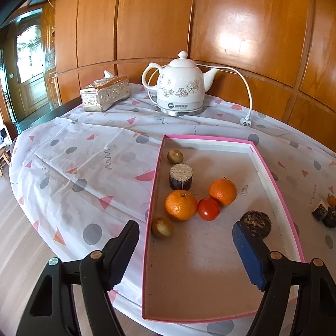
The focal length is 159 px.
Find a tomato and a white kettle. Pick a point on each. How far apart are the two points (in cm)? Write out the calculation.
Tomato: at (209, 209), depth ~ 19.6 cm
White kettle: at (179, 87), depth ~ 38.1 cm
Gap across the image ~ 29.1 cm
Depth gap = 38.1 - 19.6 = 18.5 cm
Distance = sqrt(gap across the image**2 + depth gap**2) = sqrt(29.1**2 + 18.5**2) = 34.5 cm
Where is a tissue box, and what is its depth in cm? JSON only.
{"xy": [105, 94], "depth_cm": 43.6}
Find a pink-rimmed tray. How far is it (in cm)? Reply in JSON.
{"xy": [274, 187], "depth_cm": 22.7}
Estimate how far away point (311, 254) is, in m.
0.174
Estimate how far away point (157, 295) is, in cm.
13.7
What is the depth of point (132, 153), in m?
0.305
